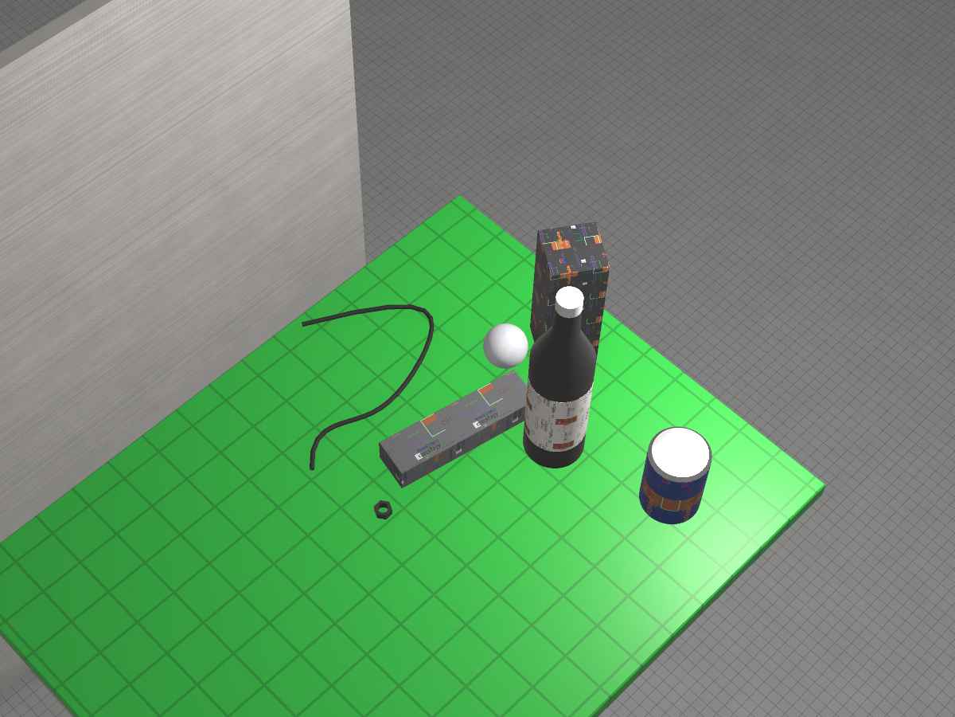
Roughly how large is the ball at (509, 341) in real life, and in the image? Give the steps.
Actual size ≈ 5.5 cm
Edges: (489, 361), (521, 330)
Apparent size = √((521 − 489)² + (361 − 330)²) = 45 px
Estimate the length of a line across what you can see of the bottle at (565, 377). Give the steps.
Actual size ≈ 7.3 cm
Edges: (529, 373), (593, 381)
Apparent size = √((593 − 529)² + (381 − 373)²) = 64 px
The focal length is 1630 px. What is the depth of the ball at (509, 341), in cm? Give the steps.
Distance from the camera = focal length × actual size / apparent size = 1630 × 5.5 / 45 = 199.2 cm
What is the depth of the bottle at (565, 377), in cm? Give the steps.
Distance from the camera = focal length × actual size / apparent size = 1630 × 7.3 / 64 = 185.9 cm
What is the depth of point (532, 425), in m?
1.925
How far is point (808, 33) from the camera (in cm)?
346.1
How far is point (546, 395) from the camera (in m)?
1.852
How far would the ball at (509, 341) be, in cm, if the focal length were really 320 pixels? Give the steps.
Distance from the camera = focal length × actual size / apparent size = 320 × 5.5 / 45 = 39.1 cm
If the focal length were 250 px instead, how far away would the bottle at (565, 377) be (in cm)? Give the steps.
Distance from the camera = focal length × actual size / apparent size = 250 × 7.3 / 64 = 28.5 cm
